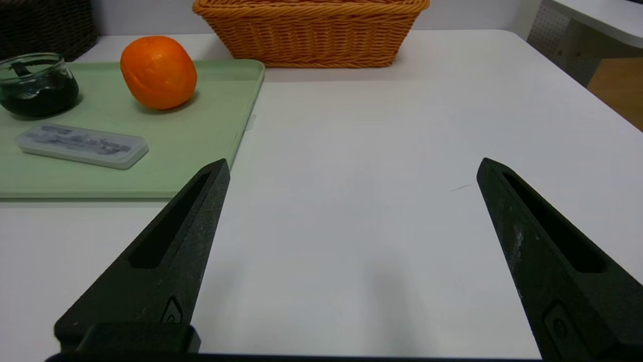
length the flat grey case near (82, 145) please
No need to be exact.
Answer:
127 mm
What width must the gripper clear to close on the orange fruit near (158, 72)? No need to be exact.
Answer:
71 mm
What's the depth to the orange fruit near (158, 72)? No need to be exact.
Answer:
330 mm
